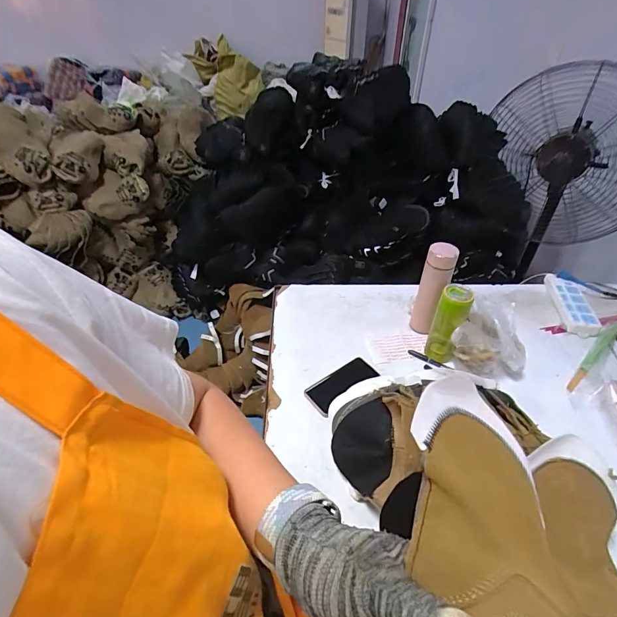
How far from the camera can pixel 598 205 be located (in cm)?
123.0

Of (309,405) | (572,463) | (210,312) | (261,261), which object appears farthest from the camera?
(210,312)

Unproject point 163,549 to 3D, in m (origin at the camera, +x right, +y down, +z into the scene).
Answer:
(-0.082, 0.137, 0.213)

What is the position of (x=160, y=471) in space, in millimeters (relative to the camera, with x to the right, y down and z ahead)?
(-92, 102, 234)

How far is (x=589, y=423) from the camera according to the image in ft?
2.457

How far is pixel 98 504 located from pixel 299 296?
0.881 m

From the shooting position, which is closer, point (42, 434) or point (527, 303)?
point (42, 434)

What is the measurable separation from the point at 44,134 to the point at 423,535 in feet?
8.092

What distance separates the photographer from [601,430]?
2.411 feet

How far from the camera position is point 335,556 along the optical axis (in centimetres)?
22.2

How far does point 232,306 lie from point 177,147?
3.292 ft

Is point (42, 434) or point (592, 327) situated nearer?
point (42, 434)

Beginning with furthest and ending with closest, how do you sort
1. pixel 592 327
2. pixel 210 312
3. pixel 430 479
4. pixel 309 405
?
pixel 210 312
pixel 592 327
pixel 309 405
pixel 430 479

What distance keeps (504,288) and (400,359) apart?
0.502 metres

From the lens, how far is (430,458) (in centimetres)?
24.1

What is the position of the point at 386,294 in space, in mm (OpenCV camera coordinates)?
(233, -40, 1081)

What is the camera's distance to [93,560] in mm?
179

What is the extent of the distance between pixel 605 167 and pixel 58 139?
7.809 feet

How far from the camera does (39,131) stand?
1.957 m

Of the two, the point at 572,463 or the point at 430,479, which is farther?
the point at 572,463

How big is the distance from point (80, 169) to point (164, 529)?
2074mm

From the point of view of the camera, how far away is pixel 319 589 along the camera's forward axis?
21.5 centimetres

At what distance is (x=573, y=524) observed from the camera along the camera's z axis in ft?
1.567
